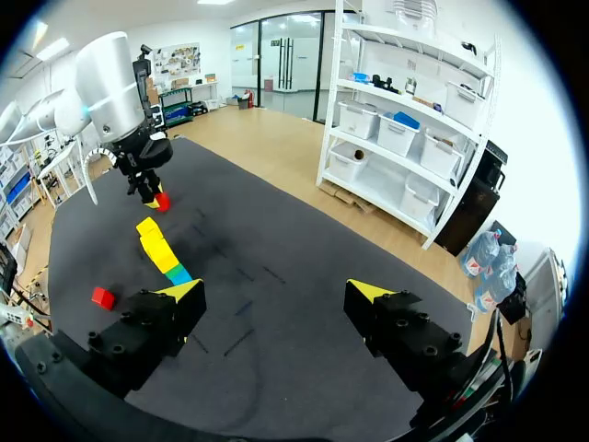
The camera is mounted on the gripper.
Tell me how far into the scene the spot at pixel (442, 228) sits, measured from the camera. Measure in m. Digits only. -> 1.12
Give me the range from the camera to the spot at pixel (307, 98). Measure in m. Digits only. -> 2.84
Measure the straight-line distance from the spot at pixel (404, 260) to the spot at pixel (307, 98). Measure in m. Digits only. -> 2.88
How far into the scene is the spot at pixel (404, 260), counting from the camera? Measure in m. Digits only. -> 1.11
distance camera the spot at pixel (170, 101)
Measure in m. Digits only. -> 2.60
